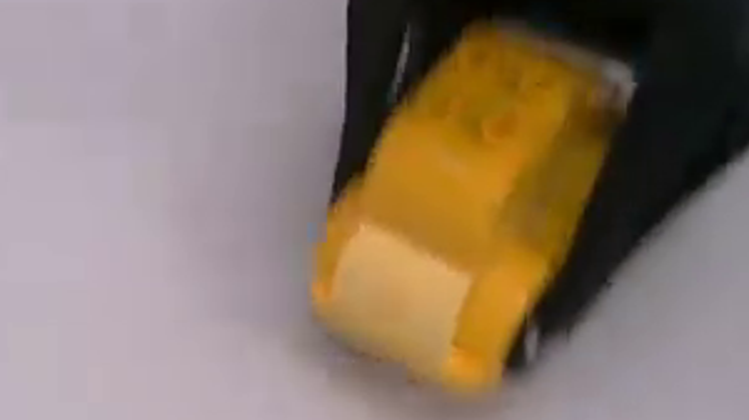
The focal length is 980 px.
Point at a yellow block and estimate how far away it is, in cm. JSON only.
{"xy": [450, 236], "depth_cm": 22.2}
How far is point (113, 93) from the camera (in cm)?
33.2
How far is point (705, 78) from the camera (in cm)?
20.4
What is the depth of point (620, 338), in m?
0.275
